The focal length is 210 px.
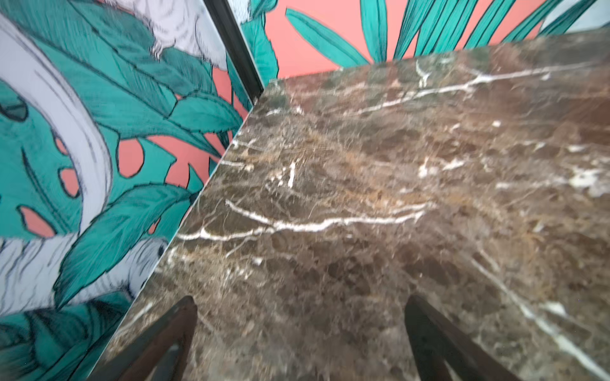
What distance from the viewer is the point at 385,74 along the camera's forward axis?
350 mm

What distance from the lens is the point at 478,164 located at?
0.211m

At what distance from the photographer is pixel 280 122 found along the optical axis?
1.179 ft

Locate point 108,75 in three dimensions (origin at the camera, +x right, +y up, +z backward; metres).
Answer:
(-0.223, 0.119, -0.251)

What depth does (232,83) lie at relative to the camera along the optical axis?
449 mm

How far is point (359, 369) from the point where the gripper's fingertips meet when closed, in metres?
0.097

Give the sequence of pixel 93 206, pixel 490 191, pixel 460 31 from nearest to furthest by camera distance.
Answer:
pixel 490 191
pixel 93 206
pixel 460 31

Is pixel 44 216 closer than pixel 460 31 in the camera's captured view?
Yes

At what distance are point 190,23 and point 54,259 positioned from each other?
1.154ft

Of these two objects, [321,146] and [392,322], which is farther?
[321,146]

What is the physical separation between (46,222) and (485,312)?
38.3cm

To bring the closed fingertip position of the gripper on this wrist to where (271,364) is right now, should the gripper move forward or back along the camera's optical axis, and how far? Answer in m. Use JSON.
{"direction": "forward", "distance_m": 0.070}

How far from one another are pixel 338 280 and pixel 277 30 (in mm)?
414

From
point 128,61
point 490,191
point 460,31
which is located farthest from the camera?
point 460,31

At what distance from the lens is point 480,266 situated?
0.533 feet

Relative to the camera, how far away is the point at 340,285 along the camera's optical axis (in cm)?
18.3

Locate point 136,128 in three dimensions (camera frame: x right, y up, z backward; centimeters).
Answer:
(-21.2, 6.8, -28.1)

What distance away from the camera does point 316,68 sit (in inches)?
16.97

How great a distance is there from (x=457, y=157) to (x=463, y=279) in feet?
0.391

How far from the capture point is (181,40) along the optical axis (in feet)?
1.111

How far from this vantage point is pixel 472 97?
0.267 m

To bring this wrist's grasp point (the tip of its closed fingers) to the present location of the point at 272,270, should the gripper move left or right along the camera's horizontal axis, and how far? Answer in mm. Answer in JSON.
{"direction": "left", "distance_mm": 25}

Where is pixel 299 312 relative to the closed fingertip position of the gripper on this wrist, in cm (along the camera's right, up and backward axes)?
(0.1, -5.0, -8.5)

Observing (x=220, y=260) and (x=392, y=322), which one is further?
(x=220, y=260)

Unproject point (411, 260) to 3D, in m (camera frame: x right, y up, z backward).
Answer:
(0.094, -0.060, -0.178)

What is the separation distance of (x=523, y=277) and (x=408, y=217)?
8.2 cm

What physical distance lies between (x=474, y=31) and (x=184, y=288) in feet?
1.668
